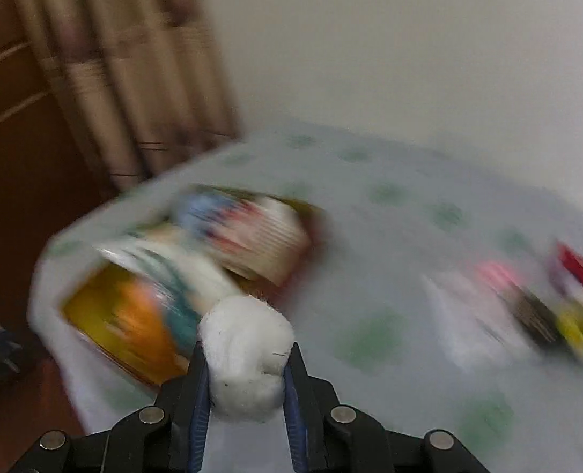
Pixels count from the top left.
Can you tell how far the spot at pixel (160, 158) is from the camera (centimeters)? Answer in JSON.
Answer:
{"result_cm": 84.2}
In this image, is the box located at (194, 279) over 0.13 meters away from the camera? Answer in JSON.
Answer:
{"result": true}
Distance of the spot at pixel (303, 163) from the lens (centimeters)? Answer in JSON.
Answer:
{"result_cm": 53.6}
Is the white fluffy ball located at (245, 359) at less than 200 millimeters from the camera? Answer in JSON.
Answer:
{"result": true}
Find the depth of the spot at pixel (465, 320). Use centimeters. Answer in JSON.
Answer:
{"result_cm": 24.6}
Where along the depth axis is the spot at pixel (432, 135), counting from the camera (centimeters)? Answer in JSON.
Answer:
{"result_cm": 52.2}
